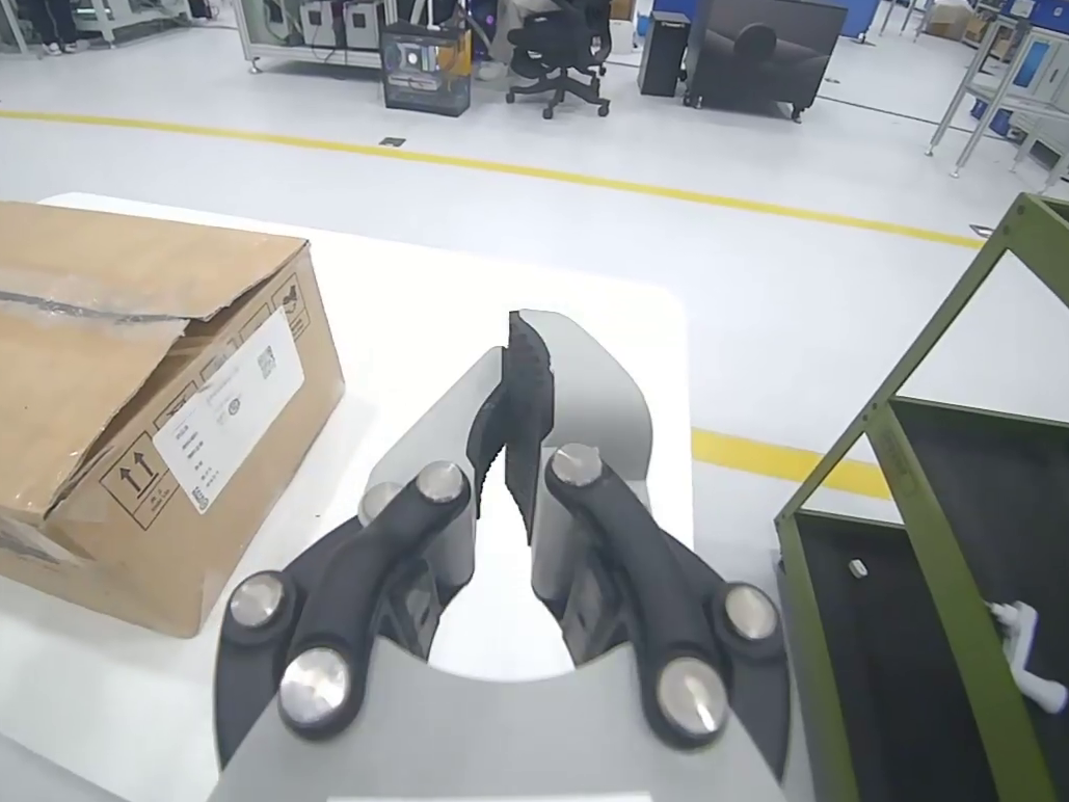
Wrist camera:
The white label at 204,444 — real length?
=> 0.123 meters
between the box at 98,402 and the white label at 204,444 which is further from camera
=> the white label
